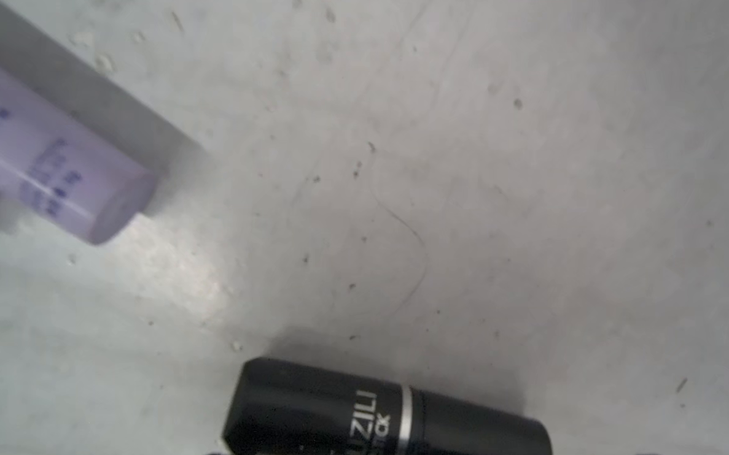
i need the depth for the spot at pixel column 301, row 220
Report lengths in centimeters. The distance between the lens and the spot at pixel column 301, row 220 is 9.6 cm.
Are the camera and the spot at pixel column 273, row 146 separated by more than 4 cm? Yes
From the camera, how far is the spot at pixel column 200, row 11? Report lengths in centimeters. Along the camera's viewing axis, the spot at pixel column 200, row 11 is 8.6 cm out.
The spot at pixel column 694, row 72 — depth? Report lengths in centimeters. In camera coordinates, the spot at pixel column 694, row 72 has a depth of 8.4 cm.
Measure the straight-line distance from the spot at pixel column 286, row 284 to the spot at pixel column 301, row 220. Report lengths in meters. As the crow flies, the spot at pixel column 286, row 284 to the spot at pixel column 301, row 220 is 0.015 m.
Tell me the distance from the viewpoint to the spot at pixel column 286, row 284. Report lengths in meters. The spot at pixel column 286, row 284 is at a depth of 0.101 m.
